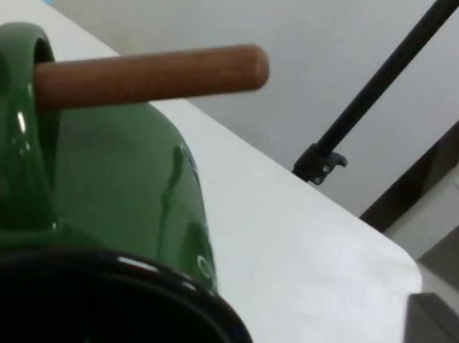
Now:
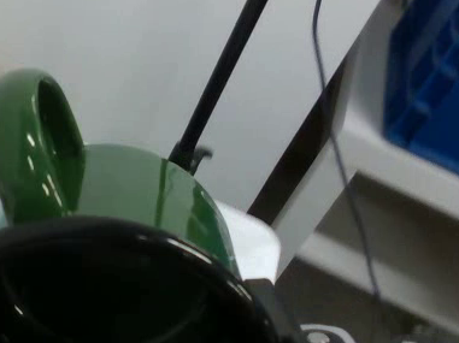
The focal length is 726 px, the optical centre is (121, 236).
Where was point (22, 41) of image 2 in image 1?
[154, 8]
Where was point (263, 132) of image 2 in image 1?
[388, 148]
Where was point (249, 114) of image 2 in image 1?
[379, 127]
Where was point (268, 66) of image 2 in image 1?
[412, 80]
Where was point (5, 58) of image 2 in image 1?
[132, 23]
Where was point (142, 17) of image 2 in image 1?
[288, 4]
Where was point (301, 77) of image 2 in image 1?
[446, 98]
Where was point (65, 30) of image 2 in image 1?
[202, 5]
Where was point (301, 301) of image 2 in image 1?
hidden
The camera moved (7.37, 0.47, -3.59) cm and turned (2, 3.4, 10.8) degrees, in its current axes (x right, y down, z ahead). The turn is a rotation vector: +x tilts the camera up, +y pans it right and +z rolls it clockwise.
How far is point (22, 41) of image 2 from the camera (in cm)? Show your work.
In image 1: (154, 8)
Lens distortion: small
Without the rotation = (154, 8) rotated by (-2, -3.4, -10.8) degrees = (71, 37)
Disparity in x = 71 - 22 = 49 px
Pixels from centre = 71 - 121 = -50 px
Depth = (focal length * move right - pixels from centre * move ahead) / disparity = (726 * 7.37 - (-50) * (-3.59)) / 49 = (5350.62 - 179.5) / 49 = 5171.12 / 49 = 105.5 cm
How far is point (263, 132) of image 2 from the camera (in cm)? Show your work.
In image 1: (388, 148)
Lens distortion: small
Without the rotation = (388, 148) rotated by (-2, -3.4, -10.8) degrees = (321, 132)
Disparity in x = 321 - 263 = 58 px
Pixels from centre = 321 - 121 = 200 px
Depth = (focal length * move right - pixels from centre * move ahead) / disparity = (726 * 7.37 - 200 * (-3.59)) / 58 = (5350.62 - (-718)) / 58 = 6068.62 / 58 = 104.6 cm
